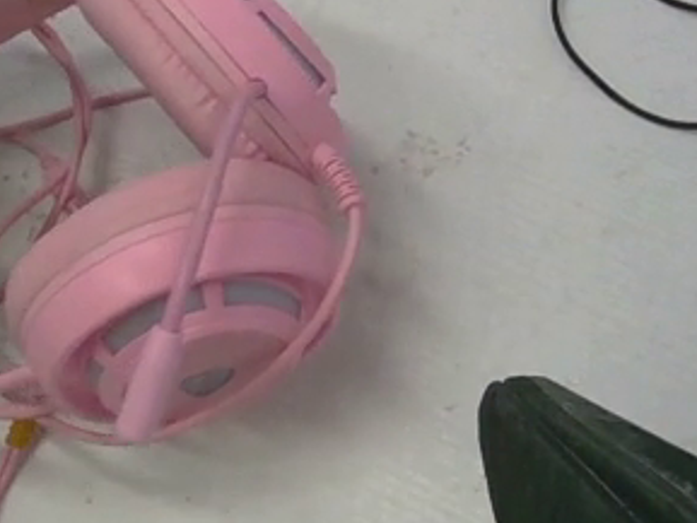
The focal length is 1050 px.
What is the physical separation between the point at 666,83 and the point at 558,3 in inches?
2.11

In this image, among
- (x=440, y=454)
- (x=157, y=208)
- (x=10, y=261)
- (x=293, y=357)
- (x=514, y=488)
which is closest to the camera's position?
(x=514, y=488)

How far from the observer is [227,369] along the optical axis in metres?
0.33

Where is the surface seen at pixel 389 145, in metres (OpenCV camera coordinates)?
(0.015, -0.045, 0.416)

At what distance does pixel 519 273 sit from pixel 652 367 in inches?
2.15

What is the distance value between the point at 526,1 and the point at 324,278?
168mm

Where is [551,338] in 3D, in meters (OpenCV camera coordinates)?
(0.069, 0.027, 0.377)

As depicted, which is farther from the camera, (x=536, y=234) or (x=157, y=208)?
(x=536, y=234)

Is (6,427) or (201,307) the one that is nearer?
(201,307)

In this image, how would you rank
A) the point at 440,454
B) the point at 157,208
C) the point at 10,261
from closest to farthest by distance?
the point at 157,208
the point at 440,454
the point at 10,261

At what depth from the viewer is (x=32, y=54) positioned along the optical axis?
46.5 cm

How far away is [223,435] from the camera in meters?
0.38

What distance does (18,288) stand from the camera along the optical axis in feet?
1.04

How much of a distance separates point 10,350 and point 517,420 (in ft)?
1.03

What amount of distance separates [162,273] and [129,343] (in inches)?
1.03

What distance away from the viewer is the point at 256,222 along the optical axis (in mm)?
312

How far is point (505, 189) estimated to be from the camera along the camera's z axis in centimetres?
40.1

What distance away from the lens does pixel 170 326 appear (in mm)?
302

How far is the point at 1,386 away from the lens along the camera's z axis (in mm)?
341

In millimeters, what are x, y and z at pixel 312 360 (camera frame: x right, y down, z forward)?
(-14, 37, 389)

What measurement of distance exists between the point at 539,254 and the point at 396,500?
4.00 inches

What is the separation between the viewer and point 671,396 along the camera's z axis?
0.36 meters

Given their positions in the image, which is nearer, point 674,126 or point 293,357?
point 293,357
